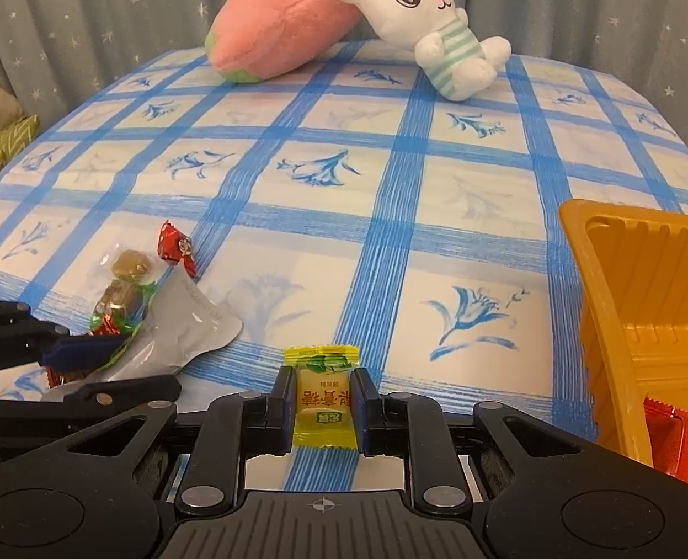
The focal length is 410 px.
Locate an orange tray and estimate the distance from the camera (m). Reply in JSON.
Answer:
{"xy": [666, 317], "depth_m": 0.190}

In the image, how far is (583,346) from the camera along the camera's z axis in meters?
0.190

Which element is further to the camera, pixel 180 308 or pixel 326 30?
pixel 326 30

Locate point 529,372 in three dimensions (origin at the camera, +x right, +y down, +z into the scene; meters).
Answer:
(0.093, 0.046, 0.188)

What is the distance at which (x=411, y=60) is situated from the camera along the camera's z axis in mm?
483

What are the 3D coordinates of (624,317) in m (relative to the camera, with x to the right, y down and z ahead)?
(0.159, 0.021, 0.195)

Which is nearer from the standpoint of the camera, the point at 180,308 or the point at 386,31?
the point at 180,308

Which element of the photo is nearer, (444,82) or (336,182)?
(336,182)

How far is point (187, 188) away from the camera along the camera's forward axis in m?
0.303

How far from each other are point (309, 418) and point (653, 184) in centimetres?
35.4

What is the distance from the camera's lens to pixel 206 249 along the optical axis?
257mm

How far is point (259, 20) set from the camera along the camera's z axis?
1.177 ft

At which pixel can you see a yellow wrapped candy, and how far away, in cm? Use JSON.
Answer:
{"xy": [323, 397], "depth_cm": 13.0}

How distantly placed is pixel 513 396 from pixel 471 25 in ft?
1.932

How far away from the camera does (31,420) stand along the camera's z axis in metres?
0.104

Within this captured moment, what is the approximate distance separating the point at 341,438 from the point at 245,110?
0.359 meters

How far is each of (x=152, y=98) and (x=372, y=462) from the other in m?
0.493

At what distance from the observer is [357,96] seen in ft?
1.308

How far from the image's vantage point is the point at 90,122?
42.7 cm
